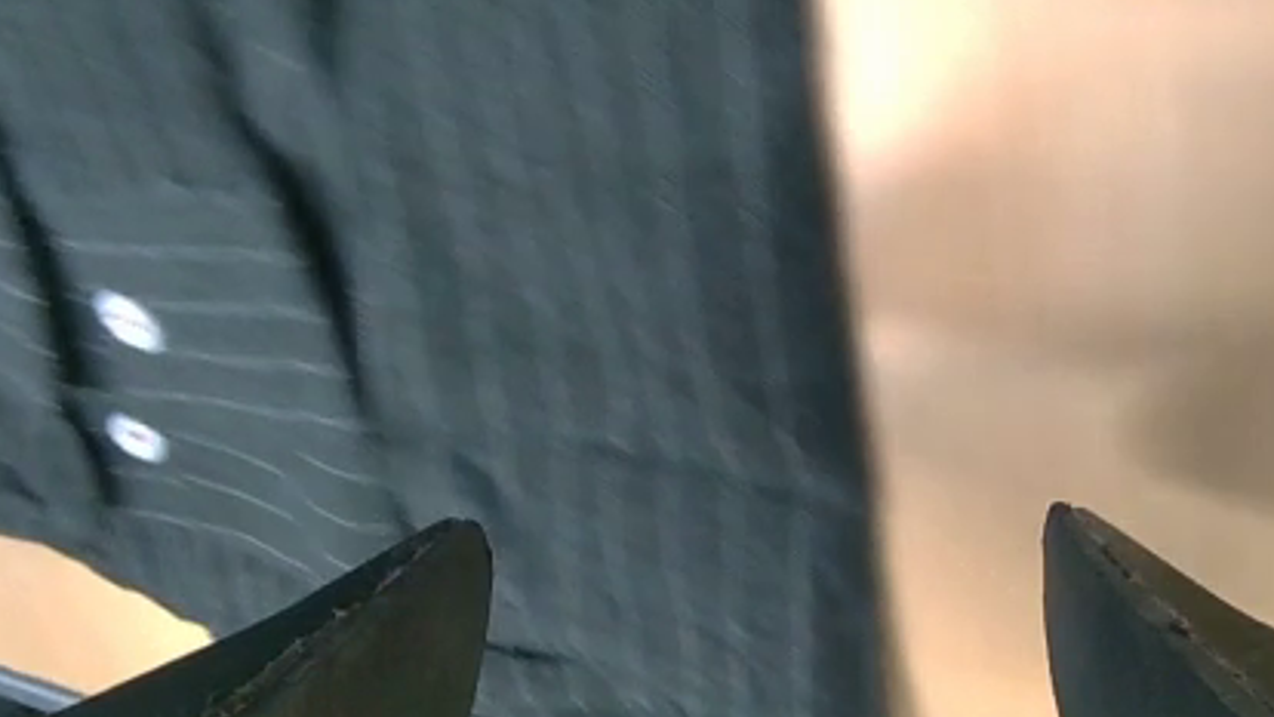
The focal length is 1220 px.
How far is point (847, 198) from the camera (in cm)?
15.4
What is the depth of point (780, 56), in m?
0.147
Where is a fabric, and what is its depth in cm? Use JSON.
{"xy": [318, 121], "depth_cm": 18.5}
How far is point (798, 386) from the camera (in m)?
0.169
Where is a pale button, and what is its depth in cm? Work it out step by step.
Location: (133, 327)
Opposite edges: (98, 292), (155, 348)
Size in pixels = sqrt((155 - 98)**2 + (348 - 292)**2) = 80 px
Actual size ~ 1.5 cm
Distance from the camera = focal length * actual size / size in pixels = 1220 * 1.5 / 80 = 22.9 cm
